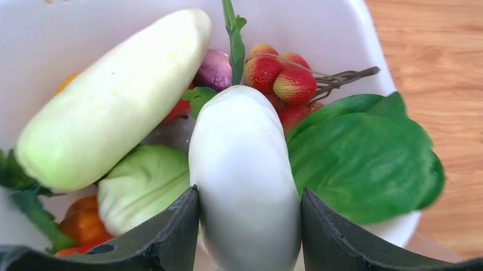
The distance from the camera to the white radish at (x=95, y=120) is 21 centimetres.
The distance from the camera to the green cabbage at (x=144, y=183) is 22 centimetres.
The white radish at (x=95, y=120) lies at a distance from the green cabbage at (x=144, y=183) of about 6 centimetres.
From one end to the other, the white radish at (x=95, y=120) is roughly 20 centimetres.
